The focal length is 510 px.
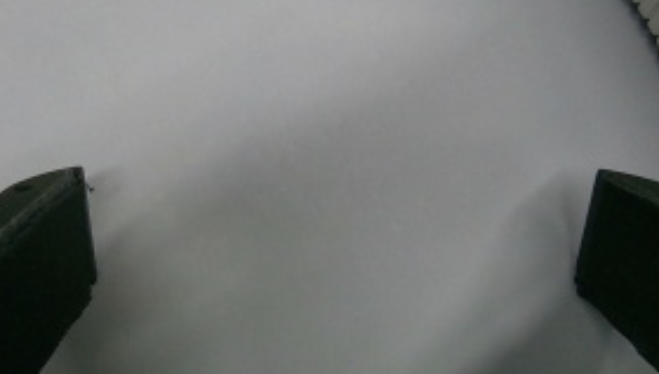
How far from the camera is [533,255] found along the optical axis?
0.325 feet

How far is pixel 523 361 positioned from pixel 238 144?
6.5 cm

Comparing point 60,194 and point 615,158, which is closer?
point 60,194

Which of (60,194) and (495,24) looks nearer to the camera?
(60,194)

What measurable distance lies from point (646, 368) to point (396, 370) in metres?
0.044

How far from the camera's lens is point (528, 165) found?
0.343 feet

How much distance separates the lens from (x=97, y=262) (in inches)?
3.63

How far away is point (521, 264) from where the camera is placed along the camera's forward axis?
98 mm

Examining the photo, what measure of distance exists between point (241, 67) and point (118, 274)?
0.051 metres

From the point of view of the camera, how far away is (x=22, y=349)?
0.222 feet

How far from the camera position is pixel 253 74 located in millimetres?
111

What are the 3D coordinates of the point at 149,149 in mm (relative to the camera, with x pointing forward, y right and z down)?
(100, -36, -8)

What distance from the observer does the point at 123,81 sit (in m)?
0.108

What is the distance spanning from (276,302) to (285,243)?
0.42 inches

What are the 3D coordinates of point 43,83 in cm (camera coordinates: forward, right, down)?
(10.6, -6.3, -2.3)

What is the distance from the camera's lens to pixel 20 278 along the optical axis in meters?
0.067

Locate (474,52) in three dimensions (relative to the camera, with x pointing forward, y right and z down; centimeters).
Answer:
(11.8, 3.3, -3.1)

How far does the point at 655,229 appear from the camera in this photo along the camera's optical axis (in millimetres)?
82
